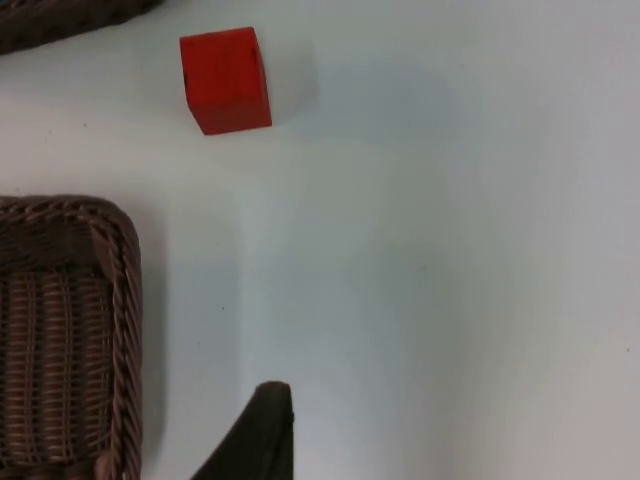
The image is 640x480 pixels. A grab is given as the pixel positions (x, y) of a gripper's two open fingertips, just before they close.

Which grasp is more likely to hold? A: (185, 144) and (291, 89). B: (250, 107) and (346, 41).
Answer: A

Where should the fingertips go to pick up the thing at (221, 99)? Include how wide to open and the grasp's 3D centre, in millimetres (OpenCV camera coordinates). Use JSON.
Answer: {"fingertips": [[178, 96], [280, 80]], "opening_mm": 72, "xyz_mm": [-62, -118, 428]}

